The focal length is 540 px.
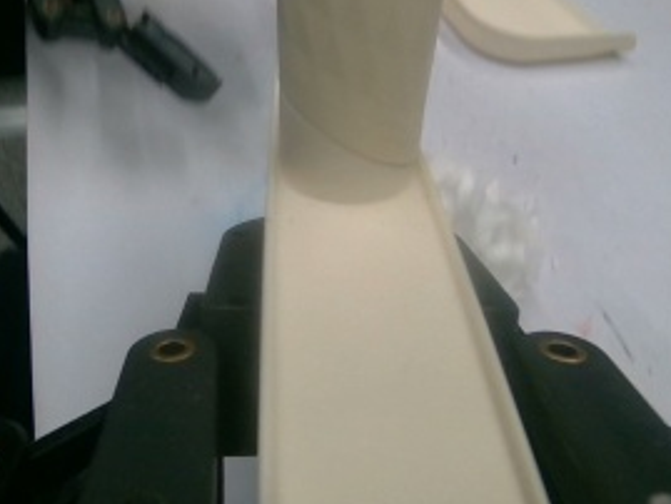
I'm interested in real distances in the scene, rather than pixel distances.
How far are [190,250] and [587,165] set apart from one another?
0.196 m

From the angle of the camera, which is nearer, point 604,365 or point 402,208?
point 604,365

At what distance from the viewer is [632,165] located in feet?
0.921

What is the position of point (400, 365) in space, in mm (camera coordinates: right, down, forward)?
(9, 15, 74)

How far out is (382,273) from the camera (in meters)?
0.086

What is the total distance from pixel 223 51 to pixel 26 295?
0.166m

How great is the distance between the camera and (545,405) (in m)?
0.066

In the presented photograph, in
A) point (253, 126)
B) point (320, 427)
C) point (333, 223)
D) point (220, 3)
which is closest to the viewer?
point (320, 427)

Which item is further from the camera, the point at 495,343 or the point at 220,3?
the point at 220,3

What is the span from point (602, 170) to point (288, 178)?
0.737 feet

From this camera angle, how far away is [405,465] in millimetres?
64

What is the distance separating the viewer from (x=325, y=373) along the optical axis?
0.072 meters

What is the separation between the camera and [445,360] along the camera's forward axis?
75mm

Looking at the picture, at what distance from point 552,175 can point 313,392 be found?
230 mm

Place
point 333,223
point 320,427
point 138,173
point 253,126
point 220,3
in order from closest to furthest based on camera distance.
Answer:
1. point 320,427
2. point 333,223
3. point 138,173
4. point 253,126
5. point 220,3

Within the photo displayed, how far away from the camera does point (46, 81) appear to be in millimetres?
261

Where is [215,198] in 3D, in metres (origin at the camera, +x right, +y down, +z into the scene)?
(-0.051, -0.023, 0.228)

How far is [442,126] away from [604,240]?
0.304 feet

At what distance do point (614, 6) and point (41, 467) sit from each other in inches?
17.53

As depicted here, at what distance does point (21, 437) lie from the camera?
60 mm

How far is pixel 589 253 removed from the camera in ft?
0.781

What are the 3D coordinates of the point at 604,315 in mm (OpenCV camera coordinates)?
(104, 25, 218)
